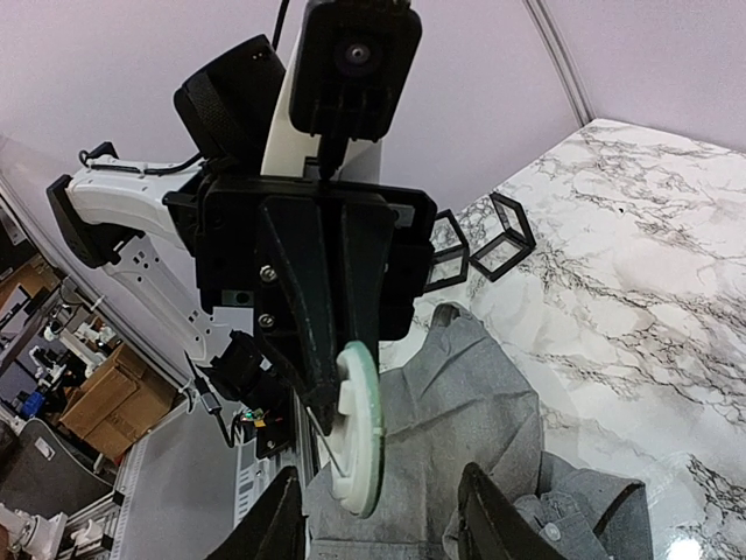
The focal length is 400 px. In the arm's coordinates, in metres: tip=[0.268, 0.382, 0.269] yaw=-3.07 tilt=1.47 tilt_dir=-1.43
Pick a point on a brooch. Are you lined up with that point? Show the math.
Brooch: at (359, 429)
Where the gripper would land, going straight down: (379, 484)
Offset right in the image ~ 0.012 m (measured parallel to the ground, though from here the point appears left of the landing spot)
Offset up in the image ~ -0.003 m
Image right, in the arm's axes = (cos(yaw), sin(yaw)) = (cos(-3.07), sin(-3.07)) = (-0.997, -0.072)
Image up, in the arm's axes = (-sin(yaw), cos(yaw)) = (0.072, -0.997)
Move = offset right * image right + offset up * image up = 0.012 * (-0.997, -0.072) + (-0.003) * (0.072, -0.997) = (-0.012, 0.002) m
Goal = tip + move = (0.268, 0.382) + (-0.012, 0.002) = (0.256, 0.384) m
Length of the move = sqrt((-0.012)**2 + 0.002**2) = 0.012 m
Lined up (within 0.02 m)? 0.012 < 0.02, so yes
